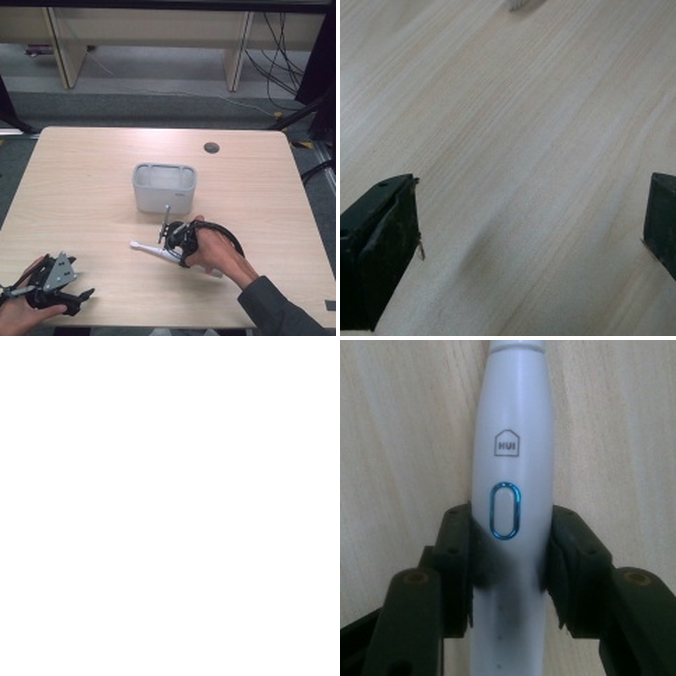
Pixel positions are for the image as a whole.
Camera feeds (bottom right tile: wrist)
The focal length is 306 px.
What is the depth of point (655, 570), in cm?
12.0
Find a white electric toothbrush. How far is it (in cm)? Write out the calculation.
Location: (510, 480)
Opposite edges: (471, 508), (552, 508)
Apparent size = 552 - 471 = 81 px
Actual size: about 2.3 cm
Distance = focal length * actual size / apparent size = 306 * 2.3 / 81 = 8.7 cm
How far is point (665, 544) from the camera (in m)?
0.117
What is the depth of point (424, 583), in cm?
6.7
